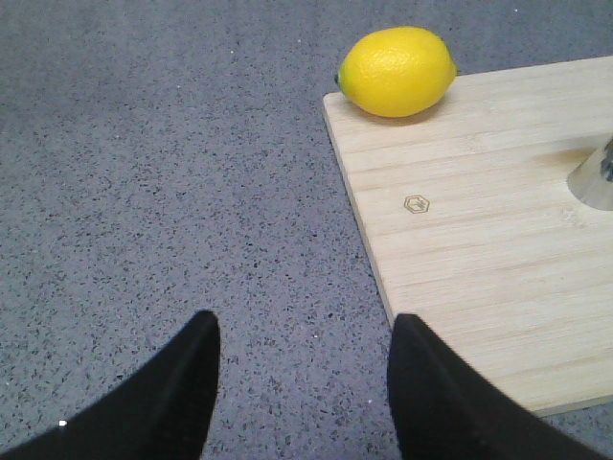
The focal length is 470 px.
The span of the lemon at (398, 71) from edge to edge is 8.1 cm.
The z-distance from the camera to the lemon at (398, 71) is 33.8 cm.
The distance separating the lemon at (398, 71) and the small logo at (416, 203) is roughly 9.6 cm.
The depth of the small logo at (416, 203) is 32.1 cm.
